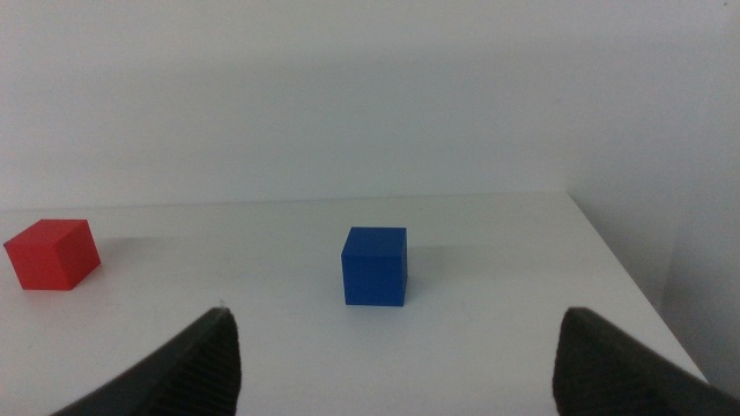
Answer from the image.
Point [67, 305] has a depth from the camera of 0.471 m.
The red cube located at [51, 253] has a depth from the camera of 0.486 m.
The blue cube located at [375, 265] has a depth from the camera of 0.426 m.
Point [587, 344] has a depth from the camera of 0.102 m.
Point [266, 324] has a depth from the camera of 0.433 m.
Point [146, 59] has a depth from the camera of 0.594 m.
